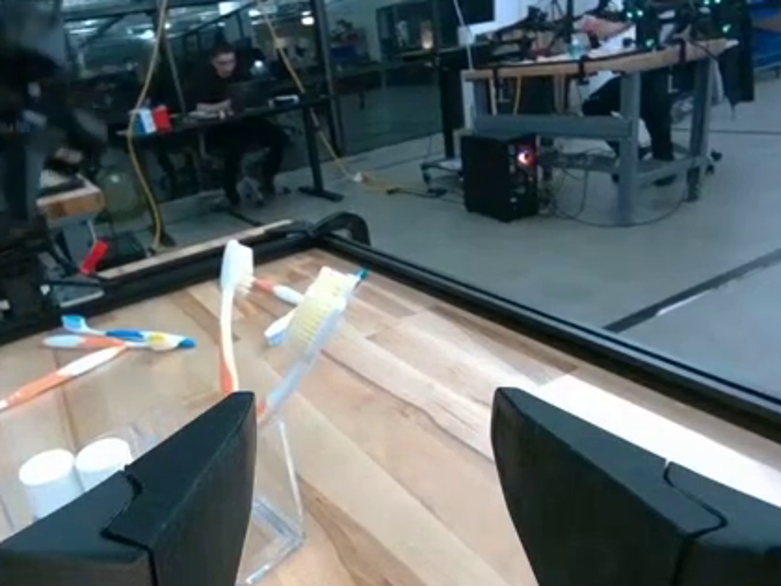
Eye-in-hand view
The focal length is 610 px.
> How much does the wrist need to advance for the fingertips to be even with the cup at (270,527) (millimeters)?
180 mm
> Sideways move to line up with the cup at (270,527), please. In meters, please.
Left 0.043 m
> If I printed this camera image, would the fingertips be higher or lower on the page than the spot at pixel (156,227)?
Lower
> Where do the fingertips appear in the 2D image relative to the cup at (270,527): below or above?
Above
